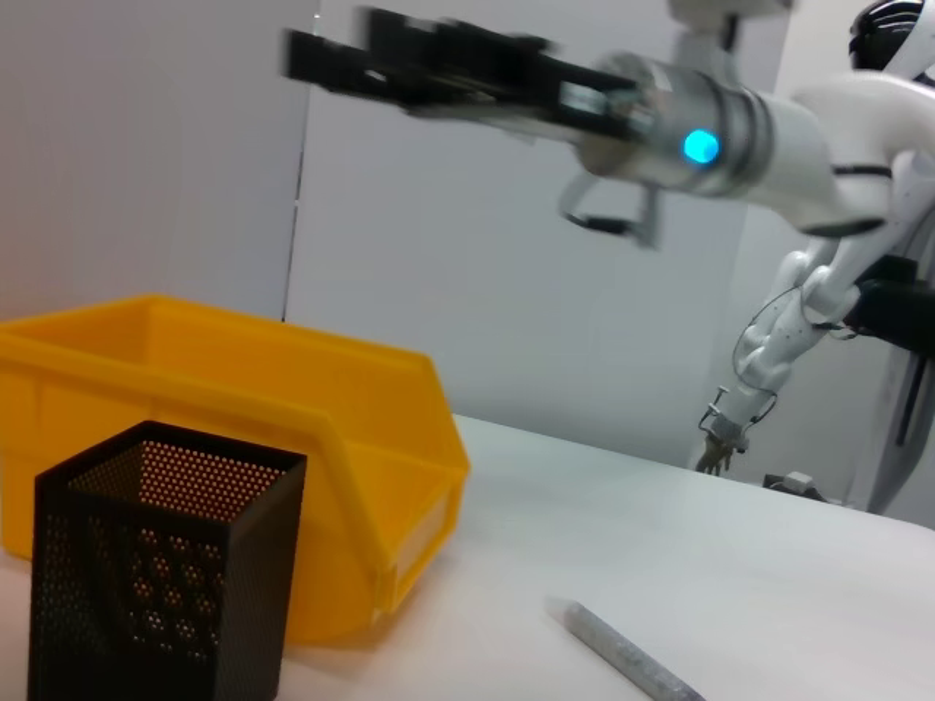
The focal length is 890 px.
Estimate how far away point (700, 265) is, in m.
0.784
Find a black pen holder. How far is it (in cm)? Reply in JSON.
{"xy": [162, 586], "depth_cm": 30.1}
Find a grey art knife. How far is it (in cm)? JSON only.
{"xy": [628, 659], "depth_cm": 44.0}
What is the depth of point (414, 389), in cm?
50.5
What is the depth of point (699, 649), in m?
0.479
